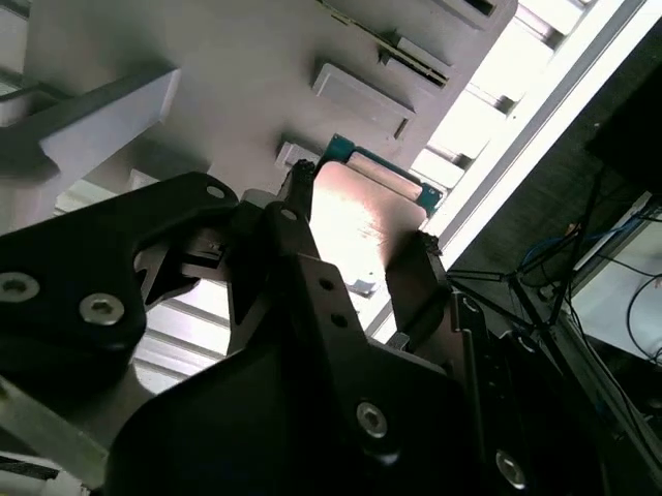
Query: Compute the depth of the point at (x=660, y=265) in camera coordinates. Use m. Tell me briefly.
Result: Estimated at 1.150 m.
Query: What's the camera's distance to the point at (x=493, y=91) (m)? Tell me briefly.
Result: 0.234 m from the camera.
Query: Tell me how far into the scene the point at (x=304, y=71) sits, measured from the camera. Use m. Tell me briefly.
Result: Roughly 0.223 m from the viewpoint.
Query: What is the distance between the camera and the point at (x=55, y=221) (m)? Tell me briefly.
Result: Roughly 0.075 m from the viewpoint.
